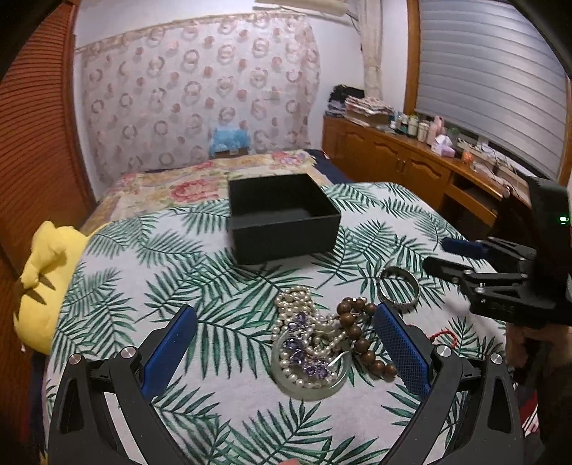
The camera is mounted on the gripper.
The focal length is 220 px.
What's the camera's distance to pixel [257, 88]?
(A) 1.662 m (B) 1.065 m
(A) 1.662 m

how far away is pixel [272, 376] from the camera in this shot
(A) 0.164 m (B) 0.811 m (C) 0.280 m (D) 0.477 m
(A) 0.164 m

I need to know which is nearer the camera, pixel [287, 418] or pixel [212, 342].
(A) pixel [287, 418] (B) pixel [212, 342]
(A) pixel [287, 418]

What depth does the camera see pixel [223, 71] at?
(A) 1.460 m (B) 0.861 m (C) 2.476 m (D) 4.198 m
(A) 1.460 m

